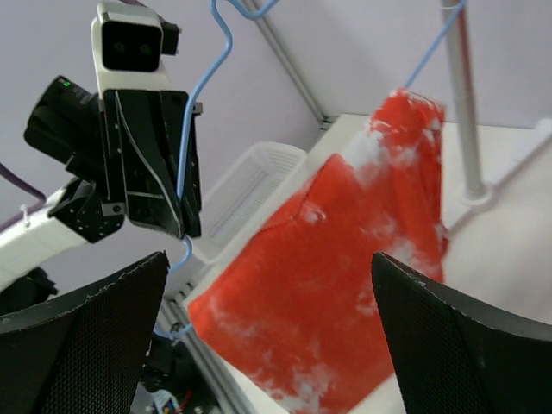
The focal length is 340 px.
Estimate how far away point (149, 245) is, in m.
0.905
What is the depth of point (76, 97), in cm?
30.1
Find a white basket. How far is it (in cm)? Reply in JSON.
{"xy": [269, 172], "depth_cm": 100.2}
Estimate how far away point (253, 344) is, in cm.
26.0
